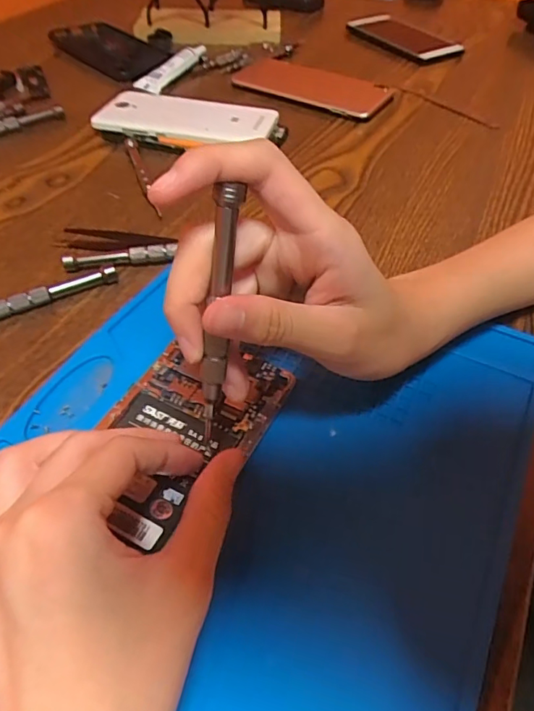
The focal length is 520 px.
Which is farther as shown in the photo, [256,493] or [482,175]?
[482,175]

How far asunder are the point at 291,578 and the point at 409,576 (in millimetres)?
48

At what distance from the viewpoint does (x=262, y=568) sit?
209 millimetres

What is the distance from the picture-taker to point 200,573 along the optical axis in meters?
0.169

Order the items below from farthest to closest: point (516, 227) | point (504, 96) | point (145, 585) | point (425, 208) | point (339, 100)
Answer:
point (504, 96), point (339, 100), point (425, 208), point (516, 227), point (145, 585)

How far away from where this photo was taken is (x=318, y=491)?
23.1 cm

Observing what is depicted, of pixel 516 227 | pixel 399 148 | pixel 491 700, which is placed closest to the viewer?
pixel 491 700

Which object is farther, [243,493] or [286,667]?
[243,493]

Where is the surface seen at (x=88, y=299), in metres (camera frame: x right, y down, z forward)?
(-0.110, -0.035, 0.320)

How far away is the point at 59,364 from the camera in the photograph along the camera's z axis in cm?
27.7

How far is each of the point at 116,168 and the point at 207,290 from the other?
0.935 ft

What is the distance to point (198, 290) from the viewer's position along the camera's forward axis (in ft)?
0.621

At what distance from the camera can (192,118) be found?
17.87 inches

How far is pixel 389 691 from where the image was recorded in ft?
0.610

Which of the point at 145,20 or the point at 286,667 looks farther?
the point at 145,20

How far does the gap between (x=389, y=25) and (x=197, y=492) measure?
67.4cm

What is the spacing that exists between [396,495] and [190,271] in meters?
0.135

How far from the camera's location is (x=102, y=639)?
14.4cm

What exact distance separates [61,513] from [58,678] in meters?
0.042

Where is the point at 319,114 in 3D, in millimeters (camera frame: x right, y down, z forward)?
(50, -229, 494)

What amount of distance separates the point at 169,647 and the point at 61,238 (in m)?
0.285

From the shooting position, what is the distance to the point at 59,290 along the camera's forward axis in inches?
12.14

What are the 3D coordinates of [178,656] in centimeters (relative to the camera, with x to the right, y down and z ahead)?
(-2.6, 8.8, 15.2)
